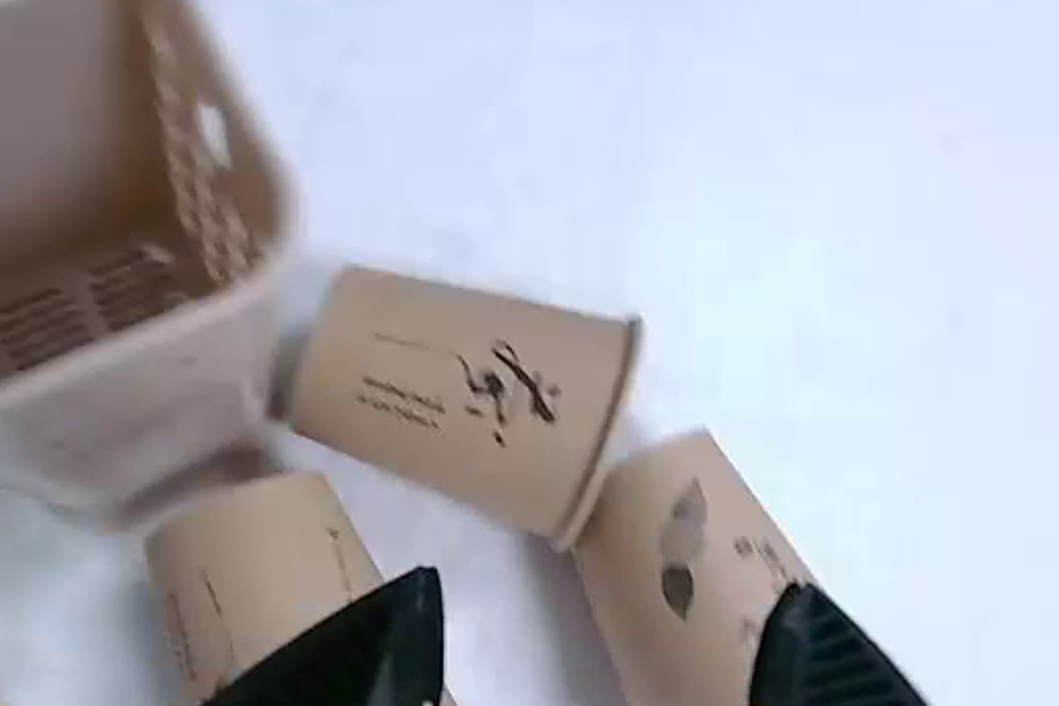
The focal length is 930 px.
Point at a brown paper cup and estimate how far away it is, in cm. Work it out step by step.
Position in the image: (479, 396)
Endpoints: (306, 349), (607, 436)
Span in the image = sqrt((607 - 306)^2 + (436 - 349)^2) = 313 px
Physical span ≈ 8.5 cm
Depth = focal length * physical span / span in the image = 930 * 8.5 / 313 = 25.3 cm
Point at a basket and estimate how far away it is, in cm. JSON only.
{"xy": [65, 199], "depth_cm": 25.8}
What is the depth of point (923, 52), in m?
0.363
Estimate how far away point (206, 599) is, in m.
0.225
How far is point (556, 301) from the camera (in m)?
0.315
